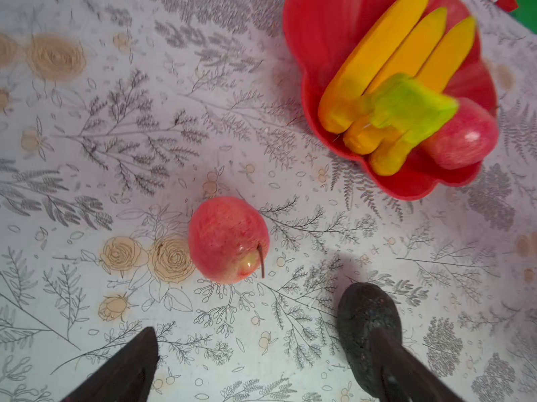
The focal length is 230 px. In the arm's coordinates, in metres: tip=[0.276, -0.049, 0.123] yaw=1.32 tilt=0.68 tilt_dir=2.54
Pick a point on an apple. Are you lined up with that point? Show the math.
Apple: at (229, 240)
Where the gripper would land if it went straight down: (229, 292)
Offset right in the image ~ -0.008 m
Offset up in the image ~ 0.041 m
Image right, in the arm's axes = (cos(yaw), sin(yaw)) = (cos(1.32), sin(1.32)) = (0.248, 0.969)
Image up, in the arm's axes = (-sin(yaw), cos(yaw)) = (-0.969, 0.248)
Move = offset right * image right + offset up * image up = -0.008 * (0.248, 0.969) + 0.041 * (-0.969, 0.248) = (-0.042, 0.002) m
Target = tip + move = (0.276, -0.049) + (-0.042, 0.002) = (0.234, -0.047) m
Length of the move = sqrt((-0.042)**2 + 0.002**2) = 0.042 m
Lined up (within 0.02 m)? 0.042 >= 0.02, so no
